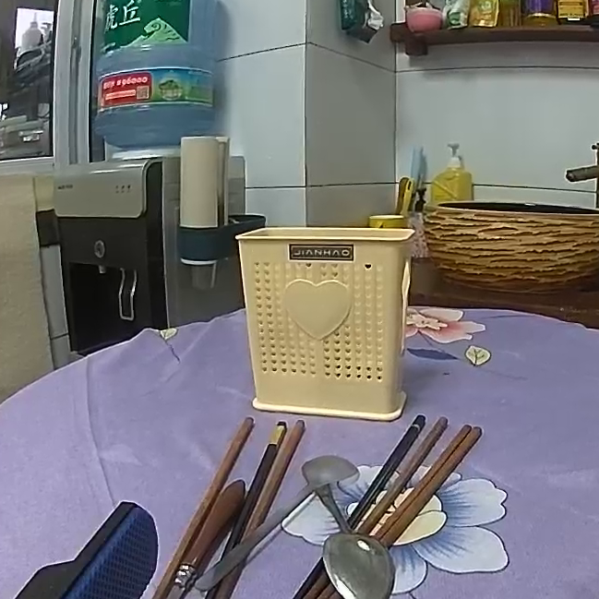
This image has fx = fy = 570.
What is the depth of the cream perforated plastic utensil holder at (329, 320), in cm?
48.2
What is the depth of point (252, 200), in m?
1.161
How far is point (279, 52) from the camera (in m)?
1.038
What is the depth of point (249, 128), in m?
1.118
